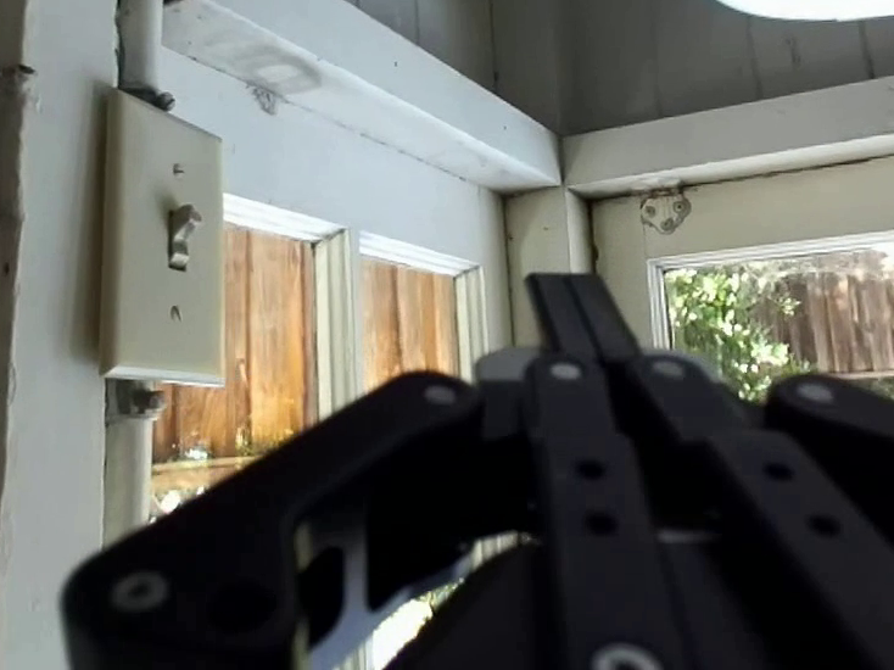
true length of the switch plate at x=161, y=306:
4 inches
